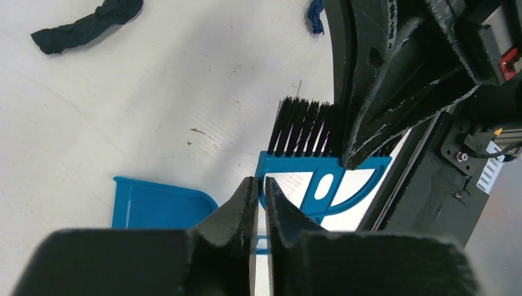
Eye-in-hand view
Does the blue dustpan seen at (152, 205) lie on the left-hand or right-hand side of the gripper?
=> left
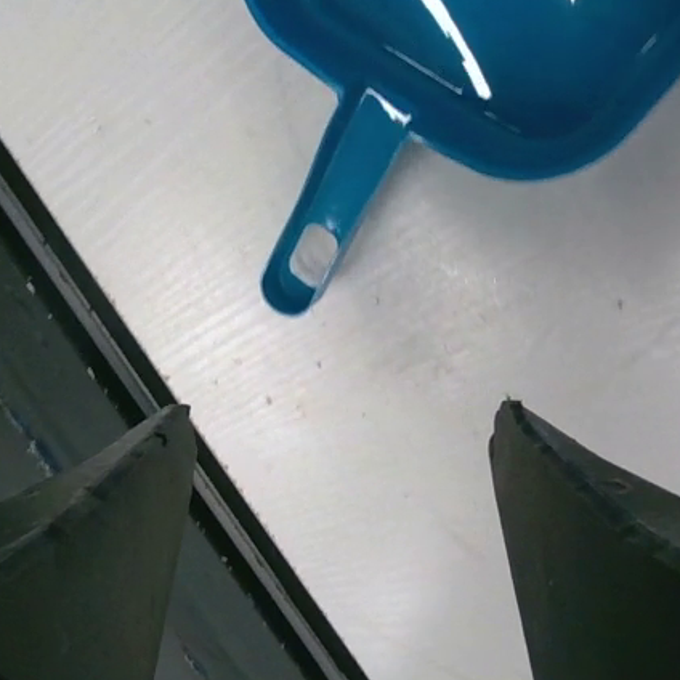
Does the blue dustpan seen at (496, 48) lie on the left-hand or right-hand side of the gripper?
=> right
